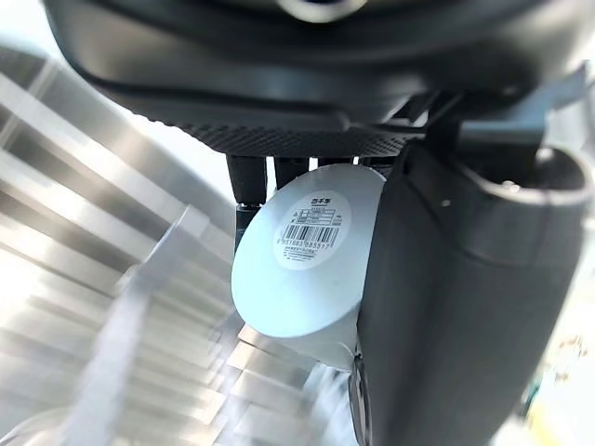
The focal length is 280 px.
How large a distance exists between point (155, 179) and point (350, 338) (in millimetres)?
280

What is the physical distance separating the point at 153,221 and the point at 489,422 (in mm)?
311

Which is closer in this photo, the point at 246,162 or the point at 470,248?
the point at 470,248

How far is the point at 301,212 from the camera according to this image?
0.102m

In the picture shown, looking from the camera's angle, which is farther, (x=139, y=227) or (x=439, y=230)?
(x=139, y=227)

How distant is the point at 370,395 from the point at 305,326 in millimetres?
24

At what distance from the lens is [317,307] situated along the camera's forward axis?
0.079 meters

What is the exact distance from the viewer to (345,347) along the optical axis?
8.1 cm

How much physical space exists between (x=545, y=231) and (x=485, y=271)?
10 millimetres

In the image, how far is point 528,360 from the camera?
0.050 metres

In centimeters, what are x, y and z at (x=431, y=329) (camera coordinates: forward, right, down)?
(5.1, 2.2, 1.7)

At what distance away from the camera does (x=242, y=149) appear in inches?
3.21

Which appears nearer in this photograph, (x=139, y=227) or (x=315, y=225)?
(x=315, y=225)

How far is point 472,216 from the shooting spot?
4.3cm

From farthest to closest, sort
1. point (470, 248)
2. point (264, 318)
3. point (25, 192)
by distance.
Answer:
point (25, 192), point (264, 318), point (470, 248)

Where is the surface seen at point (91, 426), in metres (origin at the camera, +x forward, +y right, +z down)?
(0.135, -0.109, 0.094)

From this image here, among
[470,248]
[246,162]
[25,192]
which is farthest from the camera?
[25,192]

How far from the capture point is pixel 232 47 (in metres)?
0.043

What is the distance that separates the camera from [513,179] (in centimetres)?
4.6

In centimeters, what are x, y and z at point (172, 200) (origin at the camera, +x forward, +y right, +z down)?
(29.3, -14.7, -3.9)

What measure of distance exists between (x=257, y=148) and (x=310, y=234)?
3.2cm

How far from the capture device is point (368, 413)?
70mm
